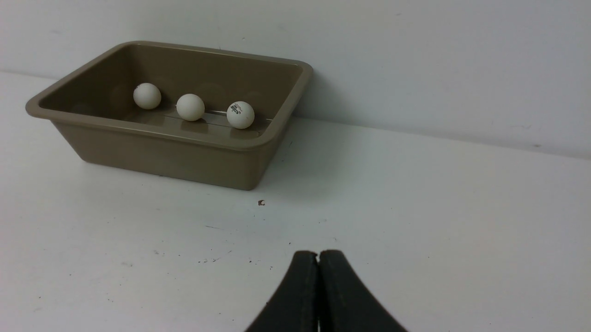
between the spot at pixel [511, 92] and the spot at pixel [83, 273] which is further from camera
the spot at pixel [511, 92]

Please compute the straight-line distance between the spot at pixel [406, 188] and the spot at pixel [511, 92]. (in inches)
About 7.8 in, straight-line.

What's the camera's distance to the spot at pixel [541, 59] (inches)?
Looks like 20.7 in.

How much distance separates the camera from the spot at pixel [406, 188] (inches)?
It's 20.7 in away.

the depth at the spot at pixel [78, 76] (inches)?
Around 22.1 in.

